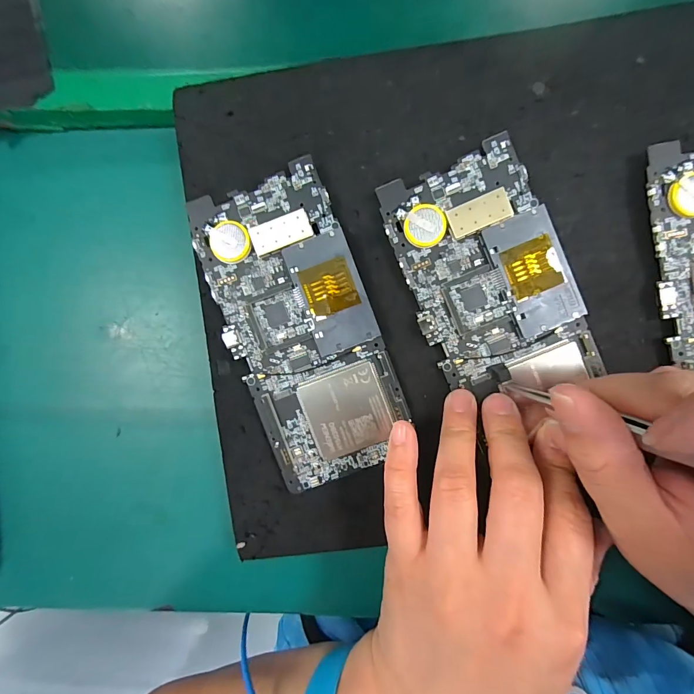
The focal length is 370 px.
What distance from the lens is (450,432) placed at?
0.171 metres

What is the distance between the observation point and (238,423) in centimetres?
19.5

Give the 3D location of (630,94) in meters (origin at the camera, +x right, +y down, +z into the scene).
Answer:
(0.140, -0.124, 0.182)

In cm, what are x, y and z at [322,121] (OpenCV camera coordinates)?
(-1.3, -11.4, 18.7)

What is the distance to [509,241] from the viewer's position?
0.582ft

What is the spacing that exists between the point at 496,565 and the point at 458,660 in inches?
1.43

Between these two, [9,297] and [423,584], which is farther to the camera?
[9,297]

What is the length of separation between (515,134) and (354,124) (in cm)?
8.1

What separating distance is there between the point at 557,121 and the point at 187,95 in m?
0.191

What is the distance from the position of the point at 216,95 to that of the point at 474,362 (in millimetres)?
191

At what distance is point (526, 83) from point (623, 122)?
0.052 m

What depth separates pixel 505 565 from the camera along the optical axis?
136mm

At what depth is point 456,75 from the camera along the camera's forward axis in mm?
183

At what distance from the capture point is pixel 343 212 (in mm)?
191

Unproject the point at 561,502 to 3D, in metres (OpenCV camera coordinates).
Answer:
(0.089, 0.065, 0.154)

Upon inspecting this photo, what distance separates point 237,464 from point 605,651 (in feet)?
0.637

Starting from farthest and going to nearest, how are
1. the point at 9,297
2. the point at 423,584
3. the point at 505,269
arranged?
the point at 9,297
the point at 505,269
the point at 423,584

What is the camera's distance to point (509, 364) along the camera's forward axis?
184mm

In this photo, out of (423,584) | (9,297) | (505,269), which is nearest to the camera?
(423,584)

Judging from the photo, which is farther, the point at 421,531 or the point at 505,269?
the point at 505,269

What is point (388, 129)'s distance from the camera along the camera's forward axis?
0.616 feet

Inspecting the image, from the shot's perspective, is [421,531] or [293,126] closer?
[421,531]

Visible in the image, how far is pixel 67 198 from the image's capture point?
10.35 inches
